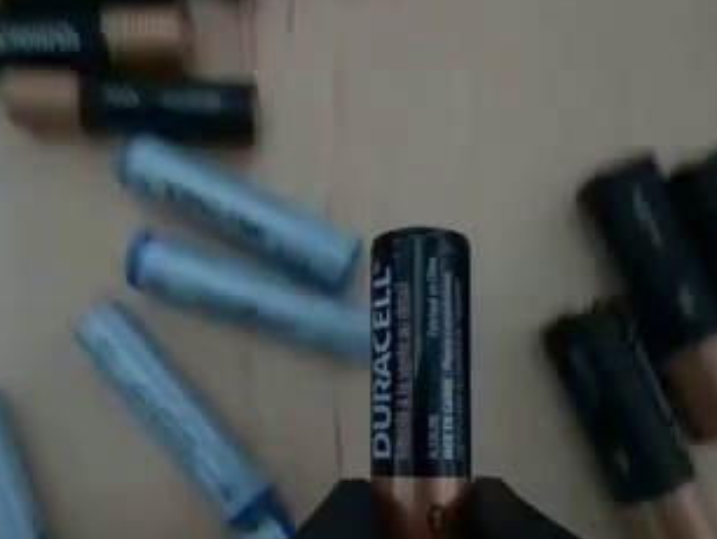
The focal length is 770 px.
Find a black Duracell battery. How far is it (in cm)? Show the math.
Pixel: (418, 261)
Edge pixels: (371, 410), (469, 410)
Size in the image = 469 - 371 = 98 px
Actual size: about 1.3 cm
Depth = focal length * actual size / size in the image = 770 * 1.3 / 98 = 10.2 cm
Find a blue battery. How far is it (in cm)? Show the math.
Pixel: (169, 404)
Edge pixels: (89, 312), (265, 520)
Size in the image = sqrt((265 - 89)^2 + (520 - 312)^2) = 272 px
Actual size: about 4.5 cm
Depth = focal length * actual size / size in the image = 770 * 4.5 / 272 = 12.7 cm
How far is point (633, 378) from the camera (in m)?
0.12
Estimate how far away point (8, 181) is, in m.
0.14
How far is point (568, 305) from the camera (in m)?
0.13
